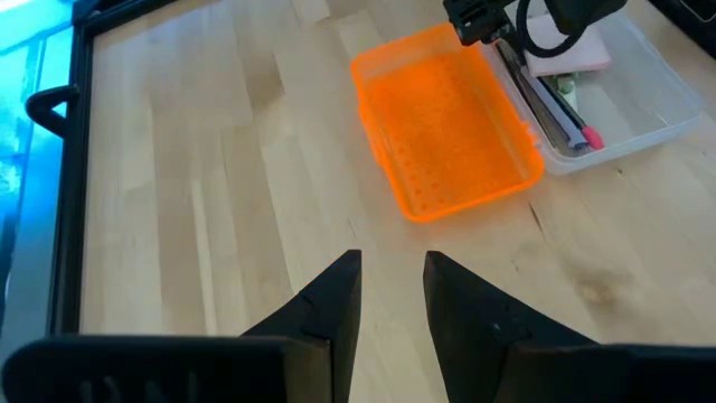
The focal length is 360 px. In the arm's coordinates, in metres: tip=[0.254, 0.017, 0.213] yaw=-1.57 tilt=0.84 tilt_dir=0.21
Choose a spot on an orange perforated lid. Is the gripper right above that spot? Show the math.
Orange perforated lid: pixel (455, 152)
Spot straight below the gripper: (434, 345)
Gap right in the picture ≈ 0.038 m
Gap up in the picture ≈ 0.183 m
Picture right, in the arm's axes = (cos(yaw), sin(yaw)) = (cos(-1.57), sin(-1.57)) = (0.001, -1.000)
Picture up, in the arm's axes = (-sin(yaw), cos(yaw)) = (1.000, 0.001)
Move = gap right × picture right + gap up × picture up = 0.038 × (0.001, -1.000) + 0.183 × (1.000, 0.001) = (0.183, -0.038) m
Goal = tip + move = (0.254, 0.017) + (0.183, -0.038) = (0.437, -0.021) m
Length of the move = √(0.183² + (-0.038)²) = 0.187 m
Lined up (within 0.02 m)? 0.187 ≥ 0.02, so no
